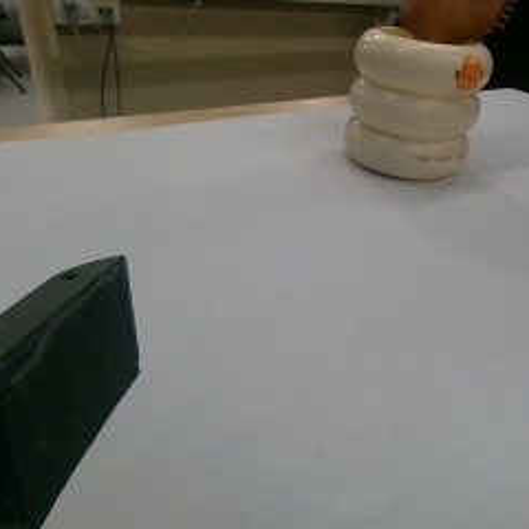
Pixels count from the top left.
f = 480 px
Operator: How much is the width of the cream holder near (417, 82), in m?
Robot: 0.098 meters
